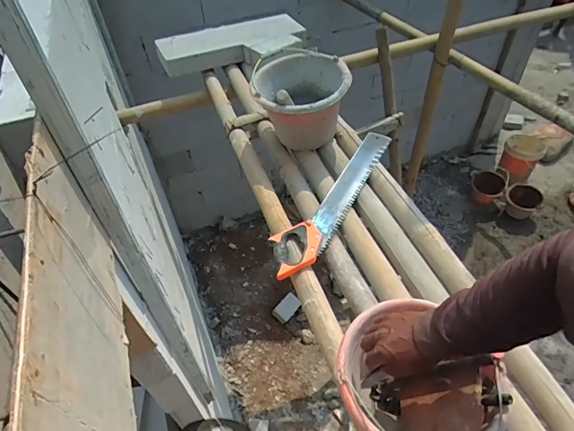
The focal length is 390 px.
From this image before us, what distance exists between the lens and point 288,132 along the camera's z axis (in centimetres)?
115.3

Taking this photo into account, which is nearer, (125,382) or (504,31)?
(125,382)

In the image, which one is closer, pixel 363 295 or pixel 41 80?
pixel 41 80

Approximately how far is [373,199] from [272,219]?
0.278 metres

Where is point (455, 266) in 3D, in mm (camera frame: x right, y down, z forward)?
(368, 111, 863)

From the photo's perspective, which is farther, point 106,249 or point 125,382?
point 106,249

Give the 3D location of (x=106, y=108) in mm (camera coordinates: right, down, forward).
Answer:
(-609, -361, 1333)

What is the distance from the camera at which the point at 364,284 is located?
90.2 centimetres

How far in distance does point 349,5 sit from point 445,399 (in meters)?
2.143

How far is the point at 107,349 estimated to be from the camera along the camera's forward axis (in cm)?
45.6

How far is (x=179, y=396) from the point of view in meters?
1.003

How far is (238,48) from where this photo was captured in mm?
1552

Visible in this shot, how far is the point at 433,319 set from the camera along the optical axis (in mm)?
534

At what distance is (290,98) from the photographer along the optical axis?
1.074m

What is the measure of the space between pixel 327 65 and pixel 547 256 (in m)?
0.924

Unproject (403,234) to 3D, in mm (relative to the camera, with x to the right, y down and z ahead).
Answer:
(285, 47, 961)

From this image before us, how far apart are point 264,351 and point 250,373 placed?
0.190 meters

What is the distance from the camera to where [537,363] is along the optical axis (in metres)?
0.731

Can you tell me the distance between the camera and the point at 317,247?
0.954 metres

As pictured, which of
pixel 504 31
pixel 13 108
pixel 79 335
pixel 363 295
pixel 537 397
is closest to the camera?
pixel 79 335

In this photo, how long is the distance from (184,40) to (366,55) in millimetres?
752

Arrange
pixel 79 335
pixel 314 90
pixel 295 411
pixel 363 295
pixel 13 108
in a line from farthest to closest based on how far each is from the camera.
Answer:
pixel 295 411, pixel 314 90, pixel 363 295, pixel 13 108, pixel 79 335

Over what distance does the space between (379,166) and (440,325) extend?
643 mm
